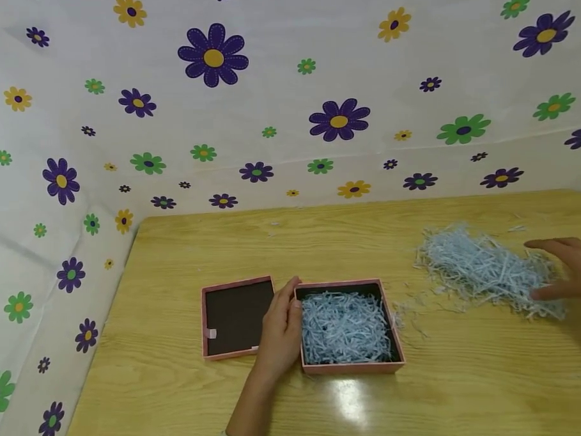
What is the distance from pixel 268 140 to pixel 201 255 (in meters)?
0.330

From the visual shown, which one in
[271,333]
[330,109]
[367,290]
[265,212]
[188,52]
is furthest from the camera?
[265,212]

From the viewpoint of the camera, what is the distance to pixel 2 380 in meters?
0.391

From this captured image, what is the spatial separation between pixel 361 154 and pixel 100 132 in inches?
19.60

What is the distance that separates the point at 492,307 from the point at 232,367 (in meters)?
0.464

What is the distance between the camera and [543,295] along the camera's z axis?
0.555 meters

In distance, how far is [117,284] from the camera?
691mm

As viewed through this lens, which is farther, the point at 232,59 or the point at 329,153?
the point at 329,153

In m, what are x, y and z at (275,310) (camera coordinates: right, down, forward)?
(-0.025, 0.165, 0.507)

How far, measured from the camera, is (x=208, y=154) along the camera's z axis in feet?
1.993

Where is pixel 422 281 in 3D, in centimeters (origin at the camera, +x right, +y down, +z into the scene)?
(24.3, 13.3, 63.6)

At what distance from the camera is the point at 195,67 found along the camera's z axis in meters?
0.447

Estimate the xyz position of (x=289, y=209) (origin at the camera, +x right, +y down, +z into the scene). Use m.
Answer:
(-0.005, -0.023, 0.779)

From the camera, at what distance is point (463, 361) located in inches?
21.60

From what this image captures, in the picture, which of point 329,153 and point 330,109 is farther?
point 329,153

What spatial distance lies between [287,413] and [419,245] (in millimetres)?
422

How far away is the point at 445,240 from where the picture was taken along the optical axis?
0.629 metres

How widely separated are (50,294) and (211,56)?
51.3 cm

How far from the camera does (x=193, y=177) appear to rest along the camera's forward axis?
673mm

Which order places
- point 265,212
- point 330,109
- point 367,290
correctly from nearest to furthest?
1. point 330,109
2. point 367,290
3. point 265,212

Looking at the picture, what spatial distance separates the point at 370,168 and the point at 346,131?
0.128 metres

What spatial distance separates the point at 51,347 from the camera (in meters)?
0.490
